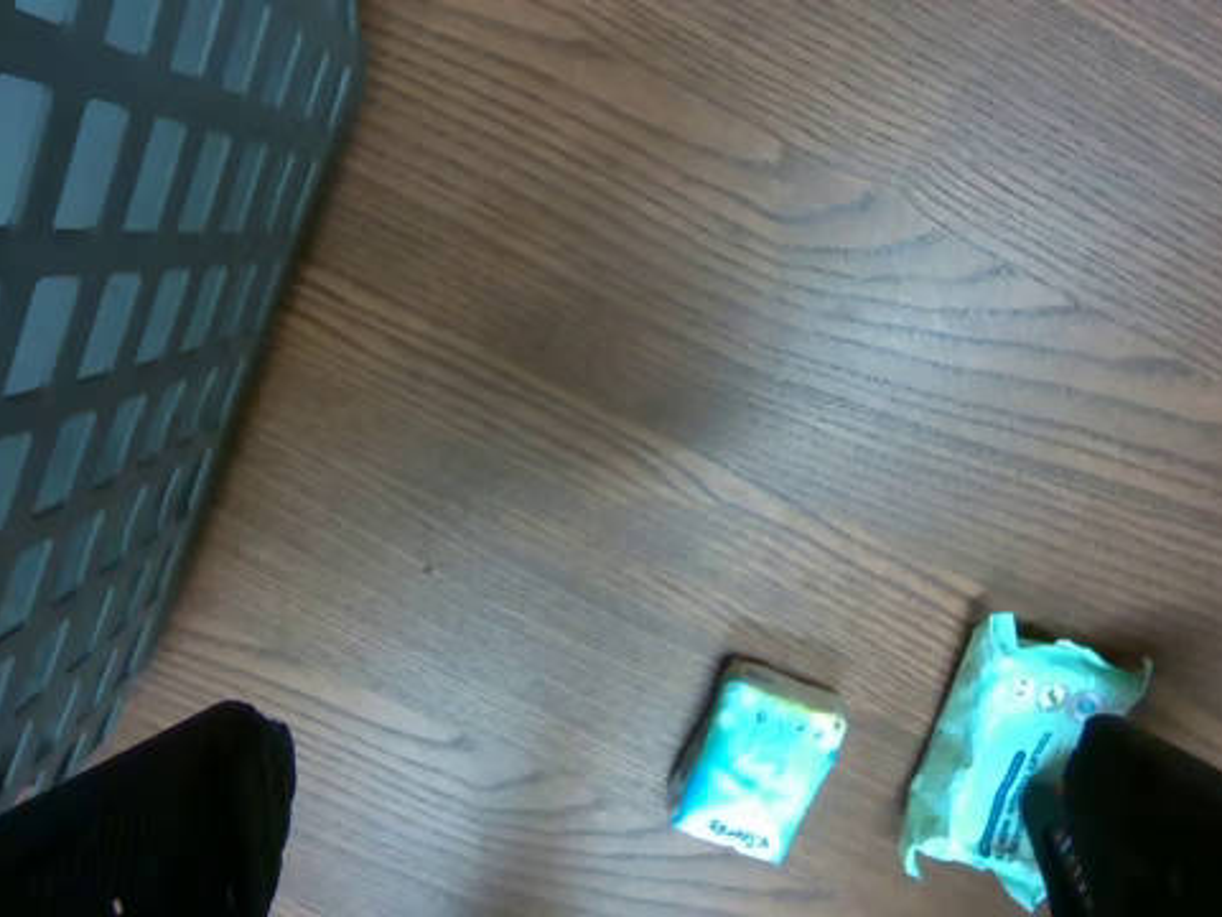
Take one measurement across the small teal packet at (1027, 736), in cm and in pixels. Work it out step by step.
Physical span ≈ 10.2 cm
Endpoints: (974, 867), (1066, 643)
Apparent span = √((1066 - 974)² + (867 - 643)²) = 242 px
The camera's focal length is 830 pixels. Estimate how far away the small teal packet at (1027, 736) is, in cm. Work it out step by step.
Distance = focal length · physical span / apparent span = 830 · 10.2 / 242 = 35.0 cm
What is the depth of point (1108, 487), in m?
0.34
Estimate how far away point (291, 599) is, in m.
0.35
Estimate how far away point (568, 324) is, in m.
0.33
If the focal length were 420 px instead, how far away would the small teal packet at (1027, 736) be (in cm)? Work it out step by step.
Distance = focal length · physical span / apparent span = 420 · 10.2 / 242 = 17.7 cm
